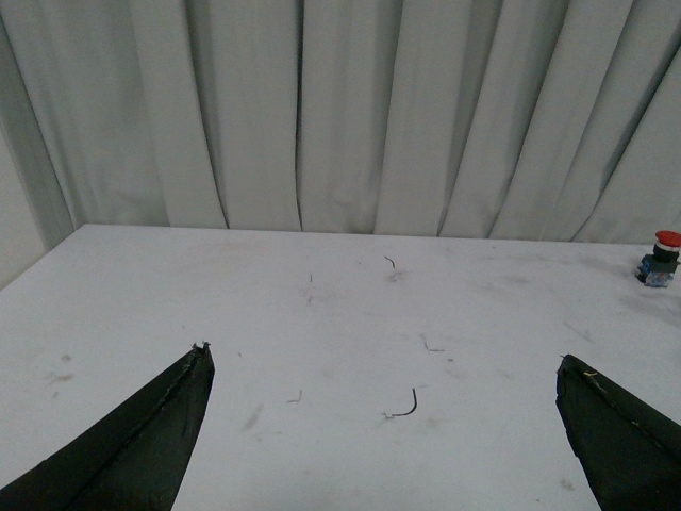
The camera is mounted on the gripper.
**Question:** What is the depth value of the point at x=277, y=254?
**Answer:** about 0.644 meters

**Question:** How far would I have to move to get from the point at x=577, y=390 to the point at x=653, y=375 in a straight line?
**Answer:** about 0.480 meters

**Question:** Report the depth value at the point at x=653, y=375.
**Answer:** about 0.460 meters

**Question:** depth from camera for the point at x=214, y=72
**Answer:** about 0.552 meters

